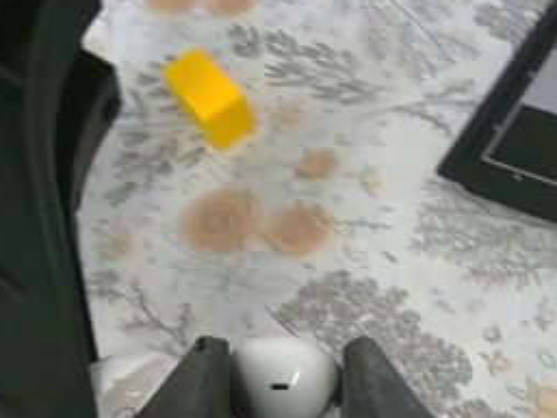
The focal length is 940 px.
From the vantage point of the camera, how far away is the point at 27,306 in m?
0.197

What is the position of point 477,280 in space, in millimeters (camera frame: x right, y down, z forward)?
(86, 31, 401)

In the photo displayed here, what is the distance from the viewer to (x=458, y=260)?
1.345 ft

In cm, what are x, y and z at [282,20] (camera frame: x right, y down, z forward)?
(0.3, -10.6, 53.3)

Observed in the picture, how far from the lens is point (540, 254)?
40.2cm

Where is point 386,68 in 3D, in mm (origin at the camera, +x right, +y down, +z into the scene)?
(56, -73, 490)

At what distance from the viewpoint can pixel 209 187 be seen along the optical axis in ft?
1.552

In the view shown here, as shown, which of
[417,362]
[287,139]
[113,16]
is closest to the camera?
[417,362]

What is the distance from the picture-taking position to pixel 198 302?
43.1cm

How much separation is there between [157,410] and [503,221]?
1.075 feet

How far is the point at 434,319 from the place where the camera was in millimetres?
395

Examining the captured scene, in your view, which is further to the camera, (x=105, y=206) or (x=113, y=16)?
(x=113, y=16)

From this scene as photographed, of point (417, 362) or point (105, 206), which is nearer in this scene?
point (417, 362)

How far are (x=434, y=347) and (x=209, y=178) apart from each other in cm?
15.2

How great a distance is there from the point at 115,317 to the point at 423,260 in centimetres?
14.5

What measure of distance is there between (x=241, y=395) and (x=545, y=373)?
25.6 centimetres

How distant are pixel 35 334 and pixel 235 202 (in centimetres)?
27.0

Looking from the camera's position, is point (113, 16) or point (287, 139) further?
point (113, 16)

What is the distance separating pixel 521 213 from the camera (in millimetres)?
416

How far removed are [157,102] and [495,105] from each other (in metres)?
0.189

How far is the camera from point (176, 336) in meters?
0.424

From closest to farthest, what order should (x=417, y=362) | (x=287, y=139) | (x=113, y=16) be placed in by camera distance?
(x=417, y=362) < (x=287, y=139) < (x=113, y=16)

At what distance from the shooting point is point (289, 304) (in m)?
0.419
